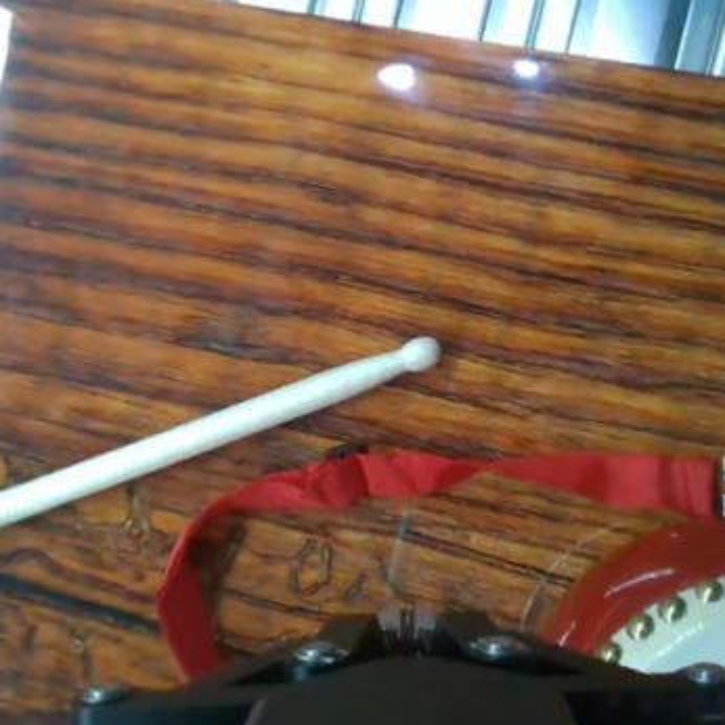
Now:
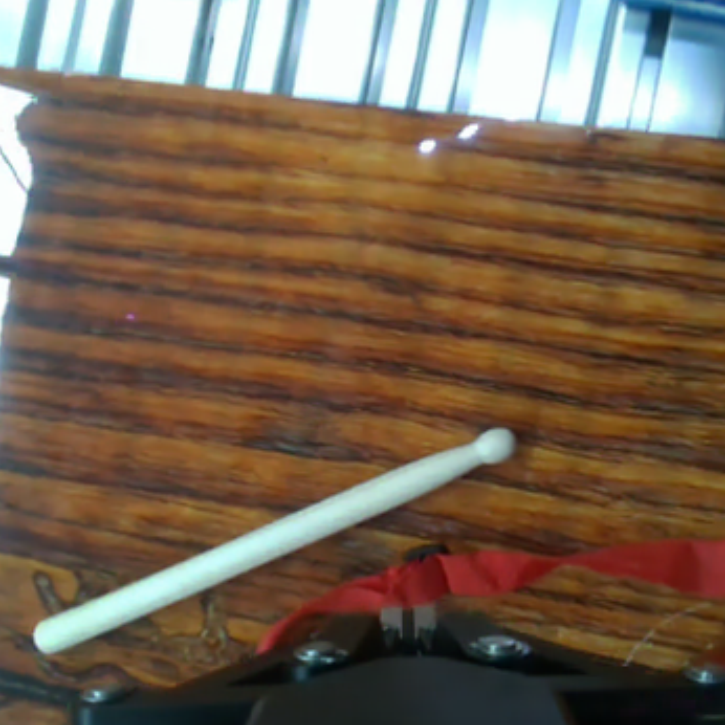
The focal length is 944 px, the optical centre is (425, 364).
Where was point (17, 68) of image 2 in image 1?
out of view
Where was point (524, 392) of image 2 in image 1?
[451, 305]
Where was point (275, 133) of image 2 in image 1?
[220, 38]
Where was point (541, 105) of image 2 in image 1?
[483, 25]
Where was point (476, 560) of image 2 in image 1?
[395, 461]
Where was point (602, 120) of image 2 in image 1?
[541, 43]
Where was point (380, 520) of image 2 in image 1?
[303, 422]
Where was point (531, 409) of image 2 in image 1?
[457, 321]
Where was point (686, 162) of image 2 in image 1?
[620, 88]
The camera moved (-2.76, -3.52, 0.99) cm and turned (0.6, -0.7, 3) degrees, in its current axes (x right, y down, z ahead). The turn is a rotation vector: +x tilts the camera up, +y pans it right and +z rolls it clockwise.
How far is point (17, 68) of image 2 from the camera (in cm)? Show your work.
Same point in image 1: out of view, so can't triangulate
Estimated depth ≈ 43.2 cm
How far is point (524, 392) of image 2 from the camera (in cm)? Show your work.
Same point in image 1: (451, 305)
Lens distortion: small
Without the rotation = (451, 305) rotated by (-0.6, 0.7, -3) degrees = (460, 313)
Disparity in y = 313 − 392 = -79 px
Pixels from centre = 313 − 364 = -51 px
Depth = (focal length × move down − pixels from centre × move ahead) / disparity = (944 × (-3.52) − (-51) × 0.99) / (-79) = (-3322.88 − (-50.49)) / (-79) = -3272.39 / (-79) = 41.4 cm
